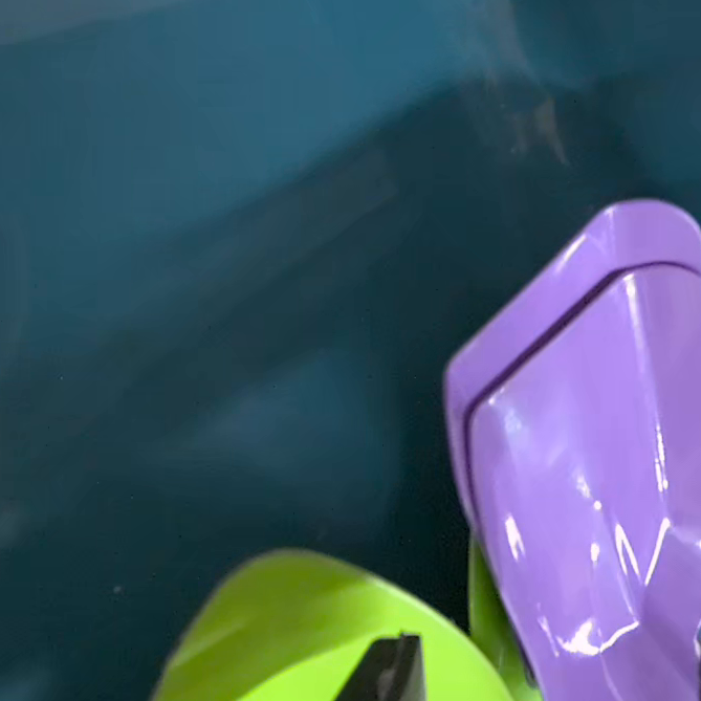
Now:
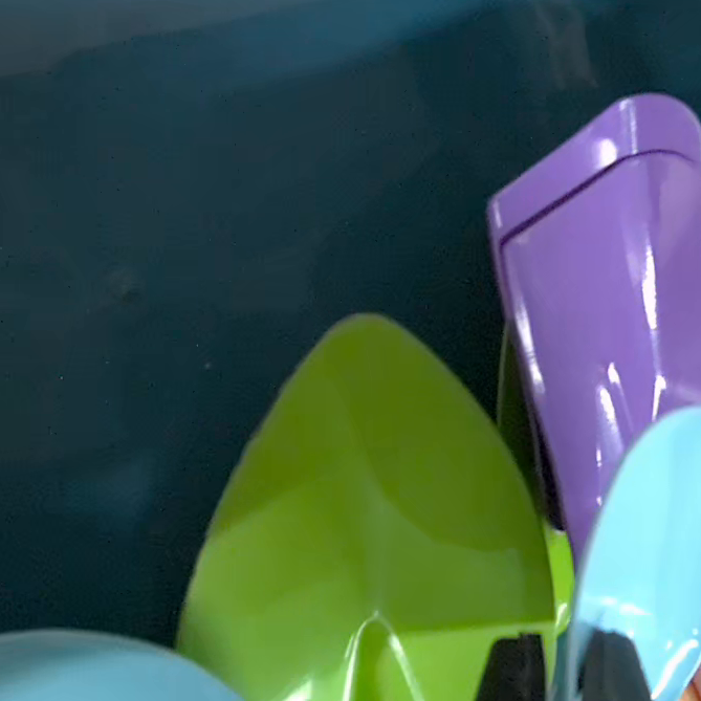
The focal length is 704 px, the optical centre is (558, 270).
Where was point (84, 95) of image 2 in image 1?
out of view
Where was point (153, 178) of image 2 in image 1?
[37, 385]
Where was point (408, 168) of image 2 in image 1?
[358, 305]
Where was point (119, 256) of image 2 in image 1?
[1, 486]
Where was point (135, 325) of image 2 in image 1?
[28, 562]
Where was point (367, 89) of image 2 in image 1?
[303, 223]
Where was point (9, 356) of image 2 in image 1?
out of view
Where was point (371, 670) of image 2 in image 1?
out of view
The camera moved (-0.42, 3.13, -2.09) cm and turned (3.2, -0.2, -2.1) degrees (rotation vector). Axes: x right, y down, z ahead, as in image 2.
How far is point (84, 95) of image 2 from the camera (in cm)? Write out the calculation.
Same point in image 1: out of view, so can't triangulate
Depth by eye ~ 10.8 cm
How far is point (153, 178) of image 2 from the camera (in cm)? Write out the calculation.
Same point in image 1: (37, 385)
Lens distortion: small, but non-square pixels can throw off triangulation
Depth by eye ~ 11.5 cm
